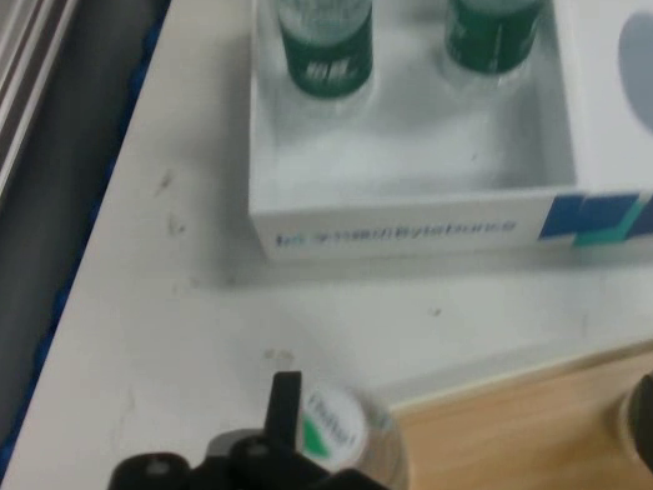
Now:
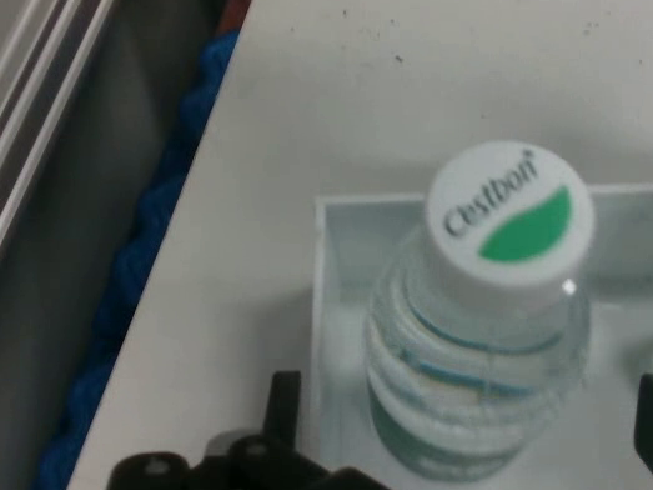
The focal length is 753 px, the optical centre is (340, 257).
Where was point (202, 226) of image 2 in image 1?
[182, 3]
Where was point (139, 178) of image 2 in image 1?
[134, 28]
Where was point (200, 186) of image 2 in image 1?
out of view
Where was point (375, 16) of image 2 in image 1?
out of view
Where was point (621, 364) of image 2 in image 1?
[425, 60]
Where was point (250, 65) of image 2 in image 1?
out of view
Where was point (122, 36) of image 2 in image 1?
out of view
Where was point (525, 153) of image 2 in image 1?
out of view
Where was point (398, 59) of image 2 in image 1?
out of view
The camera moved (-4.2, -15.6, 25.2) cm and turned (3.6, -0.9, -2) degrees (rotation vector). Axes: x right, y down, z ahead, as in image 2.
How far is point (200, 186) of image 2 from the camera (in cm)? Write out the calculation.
Match in image 1: out of view, so can't triangulate
Depth by eye ≈ 38.9 cm
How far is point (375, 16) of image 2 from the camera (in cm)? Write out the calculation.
Match in image 1: out of view, so can't triangulate
Depth by eye ≈ 42.6 cm
